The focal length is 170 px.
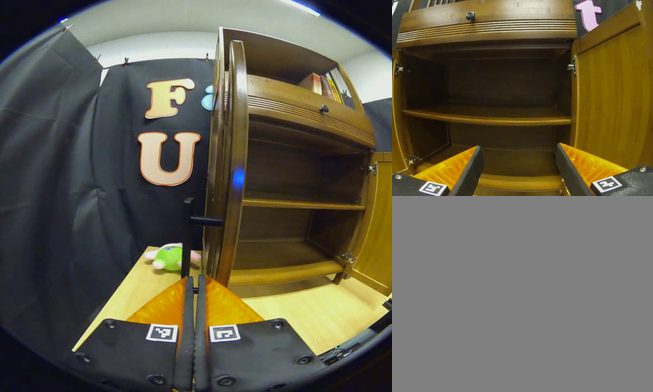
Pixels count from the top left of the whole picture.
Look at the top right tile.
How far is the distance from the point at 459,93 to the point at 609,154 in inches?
29.28

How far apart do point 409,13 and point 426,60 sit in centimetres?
25.1

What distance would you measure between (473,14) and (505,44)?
132 mm

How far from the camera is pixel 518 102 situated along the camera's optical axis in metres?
0.779

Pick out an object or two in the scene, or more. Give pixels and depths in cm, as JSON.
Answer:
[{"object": "dark knob", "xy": [470, 16], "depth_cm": 36.4}, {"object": "wooden shoe cabinet", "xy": [491, 87], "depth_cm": 78.2}]

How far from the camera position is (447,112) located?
493mm

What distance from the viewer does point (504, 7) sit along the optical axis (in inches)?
14.92

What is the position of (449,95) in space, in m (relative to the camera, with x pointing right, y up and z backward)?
(-0.381, 0.006, -0.791)

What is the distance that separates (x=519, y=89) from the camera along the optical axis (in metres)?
0.775

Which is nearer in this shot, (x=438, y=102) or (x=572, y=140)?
(x=572, y=140)

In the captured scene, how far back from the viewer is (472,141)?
0.812 meters

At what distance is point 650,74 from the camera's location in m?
0.141

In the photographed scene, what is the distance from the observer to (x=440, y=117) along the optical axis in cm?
42.9

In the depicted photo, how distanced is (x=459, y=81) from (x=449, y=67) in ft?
0.351

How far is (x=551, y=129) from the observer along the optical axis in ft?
2.609

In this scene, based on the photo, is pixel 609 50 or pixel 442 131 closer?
pixel 609 50

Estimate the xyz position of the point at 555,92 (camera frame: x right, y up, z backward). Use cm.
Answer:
(15.6, 2.8, -75.7)

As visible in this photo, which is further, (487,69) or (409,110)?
(487,69)
